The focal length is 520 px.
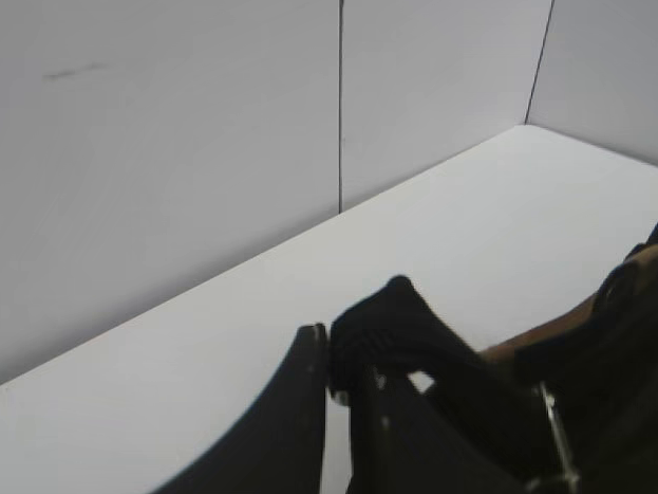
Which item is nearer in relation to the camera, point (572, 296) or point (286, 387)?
point (286, 387)

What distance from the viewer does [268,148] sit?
0.47 metres

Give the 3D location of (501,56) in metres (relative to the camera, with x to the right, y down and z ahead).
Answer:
(0.215, -0.238, 0.646)

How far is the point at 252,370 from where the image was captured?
1.245ft

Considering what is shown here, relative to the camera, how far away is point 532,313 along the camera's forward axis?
0.43m

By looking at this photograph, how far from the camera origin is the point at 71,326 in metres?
0.41

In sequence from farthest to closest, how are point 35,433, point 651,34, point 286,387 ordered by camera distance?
point 651,34 > point 35,433 > point 286,387

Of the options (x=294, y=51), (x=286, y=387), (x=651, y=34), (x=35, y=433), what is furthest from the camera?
(x=651, y=34)

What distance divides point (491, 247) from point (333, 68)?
0.749 feet

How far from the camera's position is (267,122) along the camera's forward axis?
456 millimetres

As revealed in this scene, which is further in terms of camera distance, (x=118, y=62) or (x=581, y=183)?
(x=581, y=183)

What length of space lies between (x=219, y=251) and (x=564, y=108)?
0.52 metres

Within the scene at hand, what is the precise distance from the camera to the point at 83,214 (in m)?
0.38

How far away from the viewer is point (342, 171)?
0.55 m

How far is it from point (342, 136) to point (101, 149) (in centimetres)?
23.9

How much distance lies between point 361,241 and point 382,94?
15.7 cm

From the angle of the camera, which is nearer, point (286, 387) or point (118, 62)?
point (286, 387)

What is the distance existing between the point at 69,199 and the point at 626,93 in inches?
25.29

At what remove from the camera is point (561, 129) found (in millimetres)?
728

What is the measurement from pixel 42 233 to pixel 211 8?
7.90 inches

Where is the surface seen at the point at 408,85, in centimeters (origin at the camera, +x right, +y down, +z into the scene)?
(8.5, -17.5, 55.6)

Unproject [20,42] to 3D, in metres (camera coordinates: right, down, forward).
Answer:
(-0.184, -0.121, 0.307)

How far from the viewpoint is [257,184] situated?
48.0cm
